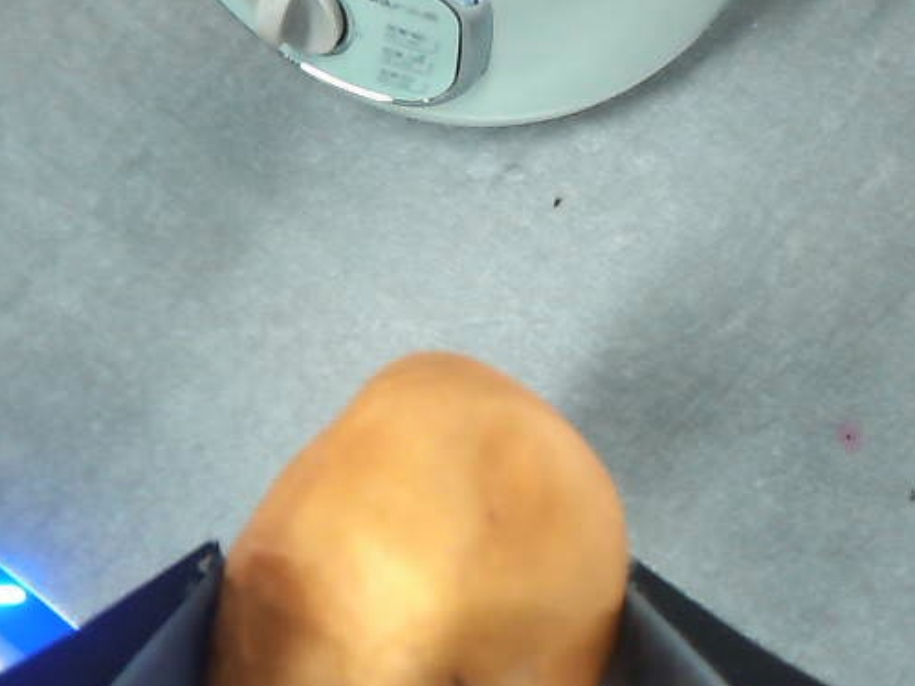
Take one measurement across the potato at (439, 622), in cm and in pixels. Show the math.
True size ≈ 5.1 cm
Edges: (225, 581), (608, 655)
Apparent size = √((608 − 225)² + (655 − 581)²) = 390 px
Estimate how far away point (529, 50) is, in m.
0.280
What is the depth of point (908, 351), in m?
0.365
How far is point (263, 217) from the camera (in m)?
0.345
